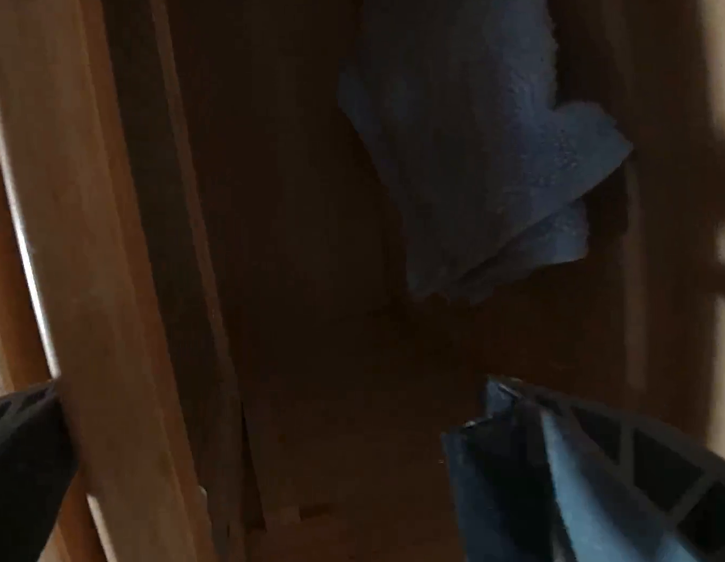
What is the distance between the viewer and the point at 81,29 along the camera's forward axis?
0.077m

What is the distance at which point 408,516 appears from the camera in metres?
0.206

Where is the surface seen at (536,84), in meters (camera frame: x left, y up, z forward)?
(-0.056, 0.062, 0.163)

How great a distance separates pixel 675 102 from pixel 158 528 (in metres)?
0.178

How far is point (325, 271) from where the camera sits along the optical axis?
424 millimetres

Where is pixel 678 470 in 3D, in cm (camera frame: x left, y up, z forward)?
(-4.6, -2.8, 7.5)

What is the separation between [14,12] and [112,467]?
0.271 feet

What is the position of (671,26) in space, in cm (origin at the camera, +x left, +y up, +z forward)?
(-9.3, 7.4, 14.6)

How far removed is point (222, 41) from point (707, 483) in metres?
0.391

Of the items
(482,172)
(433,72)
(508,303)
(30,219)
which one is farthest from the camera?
(508,303)

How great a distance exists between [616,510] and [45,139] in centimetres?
10.4

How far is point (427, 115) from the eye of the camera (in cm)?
22.6

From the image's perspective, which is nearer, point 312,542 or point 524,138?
point 524,138

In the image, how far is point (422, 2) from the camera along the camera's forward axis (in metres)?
0.216

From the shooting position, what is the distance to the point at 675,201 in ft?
0.535

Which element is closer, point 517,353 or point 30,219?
point 30,219

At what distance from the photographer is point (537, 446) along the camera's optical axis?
9.1 cm

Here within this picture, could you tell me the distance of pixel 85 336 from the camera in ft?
0.285

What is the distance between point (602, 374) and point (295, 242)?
25.6 cm

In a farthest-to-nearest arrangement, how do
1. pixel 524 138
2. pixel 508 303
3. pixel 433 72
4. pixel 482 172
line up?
pixel 508 303, pixel 433 72, pixel 482 172, pixel 524 138

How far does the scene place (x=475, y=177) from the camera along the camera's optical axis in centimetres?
19.8

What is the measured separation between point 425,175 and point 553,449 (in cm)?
17.1

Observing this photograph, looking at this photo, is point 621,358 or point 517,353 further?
point 517,353
